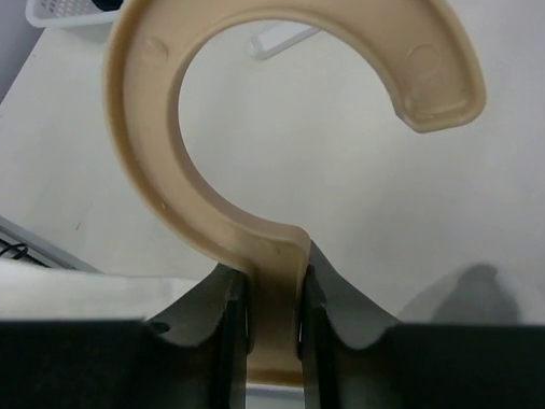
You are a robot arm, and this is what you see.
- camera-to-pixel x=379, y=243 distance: 524 mm
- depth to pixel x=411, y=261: 509 mm
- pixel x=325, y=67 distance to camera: 603 mm
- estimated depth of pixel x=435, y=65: 84 mm
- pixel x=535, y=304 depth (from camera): 463 mm
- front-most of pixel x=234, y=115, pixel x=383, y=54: pixel x=383, y=54
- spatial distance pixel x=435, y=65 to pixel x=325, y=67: 548 mm
